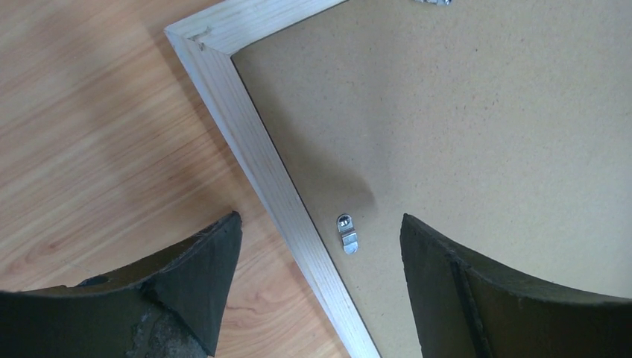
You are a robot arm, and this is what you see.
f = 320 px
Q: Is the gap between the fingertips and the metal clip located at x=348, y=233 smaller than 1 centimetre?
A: No
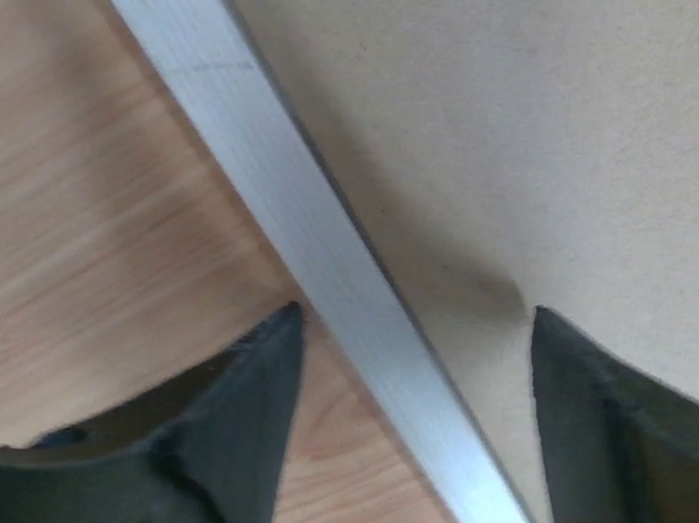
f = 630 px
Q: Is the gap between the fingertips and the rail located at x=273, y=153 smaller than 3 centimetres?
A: No
